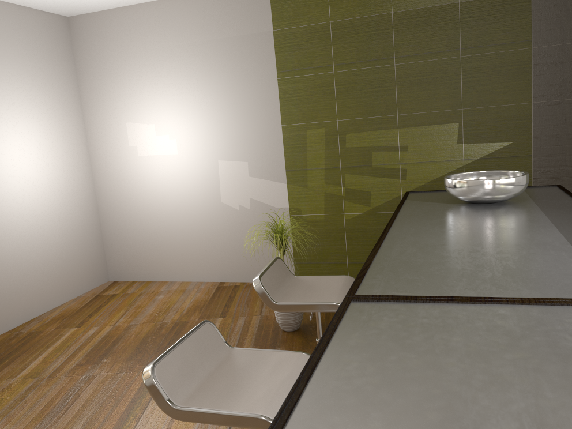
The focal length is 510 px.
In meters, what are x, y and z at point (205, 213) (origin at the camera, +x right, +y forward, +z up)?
(-0.80, 5.08, 0.01)

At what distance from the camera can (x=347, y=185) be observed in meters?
4.59

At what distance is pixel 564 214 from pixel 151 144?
13.7 feet

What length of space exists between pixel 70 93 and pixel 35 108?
0.52m

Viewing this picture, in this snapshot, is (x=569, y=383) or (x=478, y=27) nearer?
(x=569, y=383)

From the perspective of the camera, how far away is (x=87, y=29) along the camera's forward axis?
5095 millimetres

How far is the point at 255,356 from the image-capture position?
1.73 meters

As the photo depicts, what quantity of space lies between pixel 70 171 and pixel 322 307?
3804 mm

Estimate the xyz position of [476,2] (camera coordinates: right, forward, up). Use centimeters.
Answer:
(149, 399, 166)

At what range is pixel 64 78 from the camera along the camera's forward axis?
5056mm

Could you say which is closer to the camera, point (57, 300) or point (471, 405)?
point (471, 405)

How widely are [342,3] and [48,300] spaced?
12.3ft

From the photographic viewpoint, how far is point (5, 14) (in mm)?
4419

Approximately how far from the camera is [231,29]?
464 cm

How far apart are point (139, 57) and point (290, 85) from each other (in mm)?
1568

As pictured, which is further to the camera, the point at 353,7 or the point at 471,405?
the point at 353,7

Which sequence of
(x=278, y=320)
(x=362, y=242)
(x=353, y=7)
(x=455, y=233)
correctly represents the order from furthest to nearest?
1. (x=362, y=242)
2. (x=353, y=7)
3. (x=278, y=320)
4. (x=455, y=233)

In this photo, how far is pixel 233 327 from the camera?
3946 mm

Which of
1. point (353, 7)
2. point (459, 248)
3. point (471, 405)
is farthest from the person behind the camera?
point (353, 7)

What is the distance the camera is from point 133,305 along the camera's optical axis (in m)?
4.70

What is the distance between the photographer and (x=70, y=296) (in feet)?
16.5

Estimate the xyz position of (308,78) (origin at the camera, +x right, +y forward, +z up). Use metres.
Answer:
(0.20, 4.51, 1.20)

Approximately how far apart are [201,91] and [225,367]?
3.64 m
